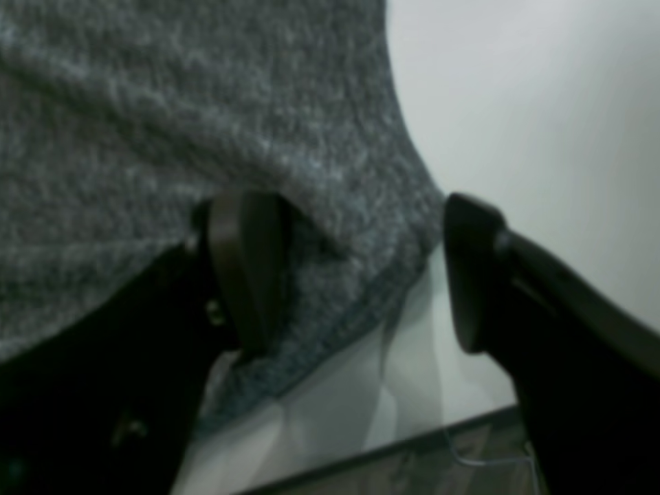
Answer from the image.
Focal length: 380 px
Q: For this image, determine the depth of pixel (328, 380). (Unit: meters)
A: 0.140
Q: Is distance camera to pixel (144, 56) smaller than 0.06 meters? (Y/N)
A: N
